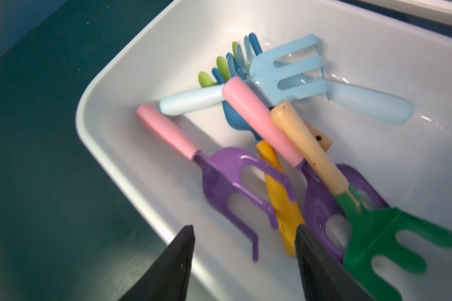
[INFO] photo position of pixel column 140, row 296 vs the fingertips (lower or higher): lower
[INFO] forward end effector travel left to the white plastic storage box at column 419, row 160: 90 mm
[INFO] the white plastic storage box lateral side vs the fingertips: right
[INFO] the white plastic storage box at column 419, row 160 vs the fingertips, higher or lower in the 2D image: higher
